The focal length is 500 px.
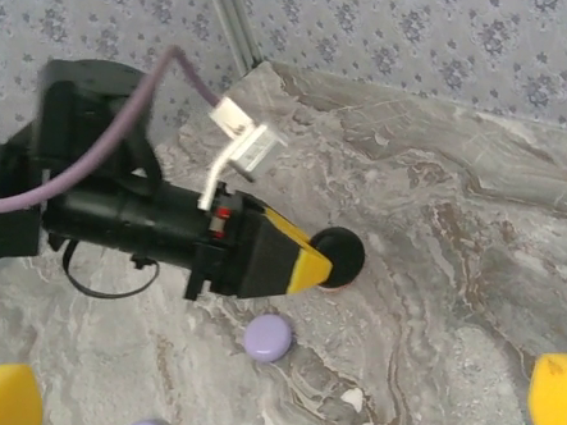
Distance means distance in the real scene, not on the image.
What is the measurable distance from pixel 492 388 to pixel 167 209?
310 millimetres

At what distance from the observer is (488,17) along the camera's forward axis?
59.3 centimetres

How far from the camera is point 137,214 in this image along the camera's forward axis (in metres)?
0.315

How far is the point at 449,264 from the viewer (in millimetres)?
519

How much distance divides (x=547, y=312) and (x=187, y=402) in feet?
1.146

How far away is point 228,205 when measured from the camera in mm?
335

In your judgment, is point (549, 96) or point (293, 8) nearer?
point (549, 96)

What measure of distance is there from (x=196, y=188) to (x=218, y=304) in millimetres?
212

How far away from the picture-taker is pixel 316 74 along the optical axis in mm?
850

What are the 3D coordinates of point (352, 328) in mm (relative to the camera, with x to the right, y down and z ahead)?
(68, 114, 501)

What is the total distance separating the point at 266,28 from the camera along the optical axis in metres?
0.897

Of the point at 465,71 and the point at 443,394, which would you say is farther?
the point at 465,71

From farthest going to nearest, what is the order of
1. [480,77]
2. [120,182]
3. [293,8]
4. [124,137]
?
[293,8]
[480,77]
[120,182]
[124,137]

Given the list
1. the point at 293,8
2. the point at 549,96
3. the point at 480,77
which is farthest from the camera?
the point at 293,8

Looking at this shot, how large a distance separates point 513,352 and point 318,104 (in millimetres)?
477

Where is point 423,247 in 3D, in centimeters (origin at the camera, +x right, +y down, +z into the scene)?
(15.0, 3.8, 54.2)

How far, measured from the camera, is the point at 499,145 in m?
0.614

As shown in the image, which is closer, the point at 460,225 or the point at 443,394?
the point at 443,394

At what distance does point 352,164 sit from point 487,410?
1.133 ft

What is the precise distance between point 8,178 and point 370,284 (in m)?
0.362

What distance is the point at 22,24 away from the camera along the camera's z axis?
680 mm

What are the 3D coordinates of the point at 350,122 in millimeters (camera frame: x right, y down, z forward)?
(97, -133, 732)

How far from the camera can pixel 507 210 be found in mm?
544
